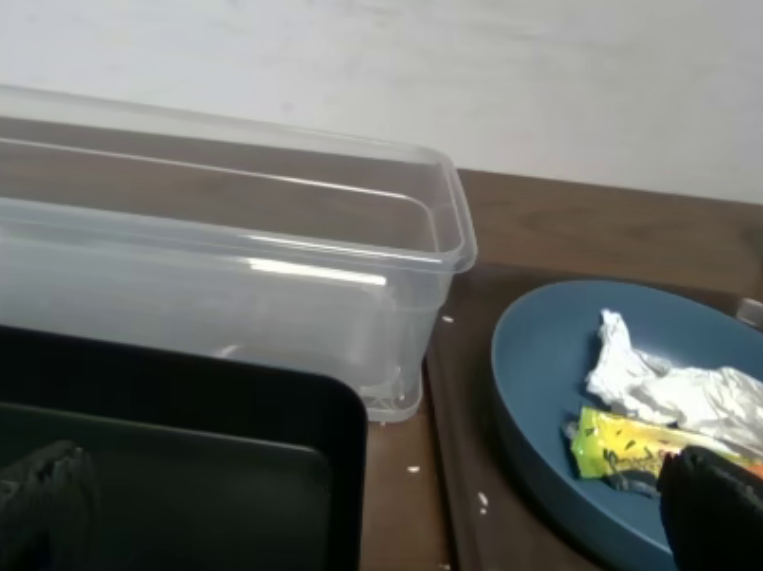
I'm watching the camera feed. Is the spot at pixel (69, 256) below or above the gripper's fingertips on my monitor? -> above
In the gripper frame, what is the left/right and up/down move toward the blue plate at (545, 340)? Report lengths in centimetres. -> right: 10.0, down: 13.0
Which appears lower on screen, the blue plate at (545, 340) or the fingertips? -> the fingertips
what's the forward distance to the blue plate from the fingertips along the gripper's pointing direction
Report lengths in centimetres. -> 23.9
